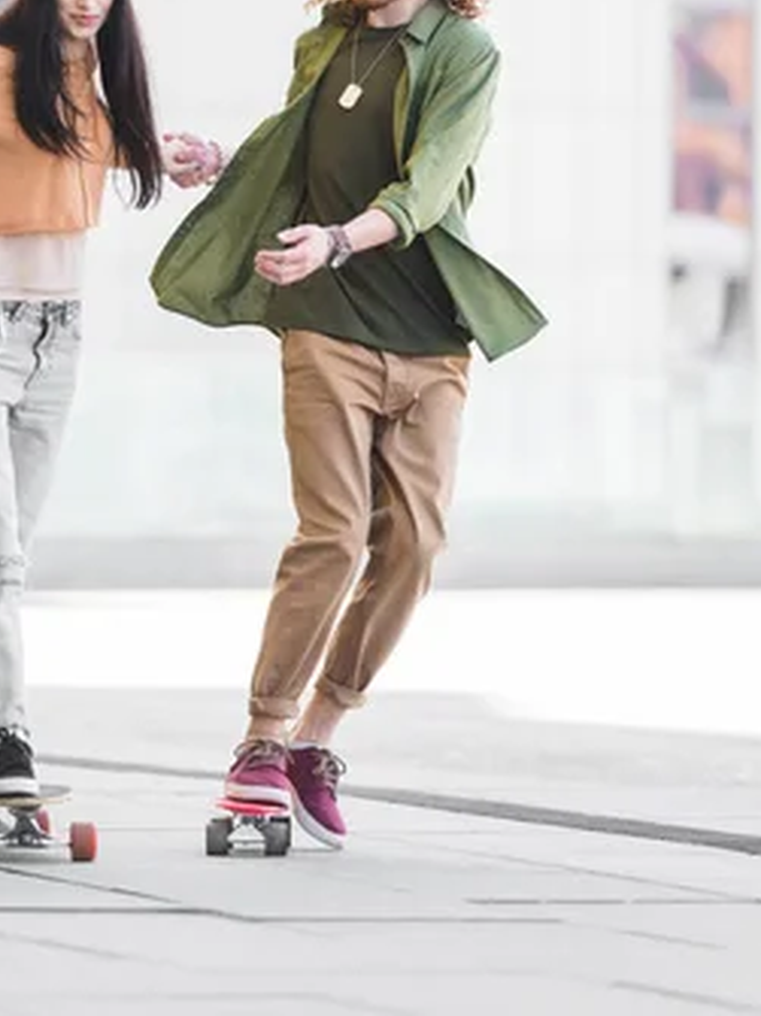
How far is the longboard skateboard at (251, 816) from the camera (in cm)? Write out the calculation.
Opposite edges: (205, 827), (292, 827)
Actual size ≈ 17.8 cm
Size in pixels = 292 − 205 = 87 px
Focal length ≈ 7640 px
Depth = focal length × actual size ÷ size in pixels = 7640 × 17.8 ÷ 87 = 1563.1 cm
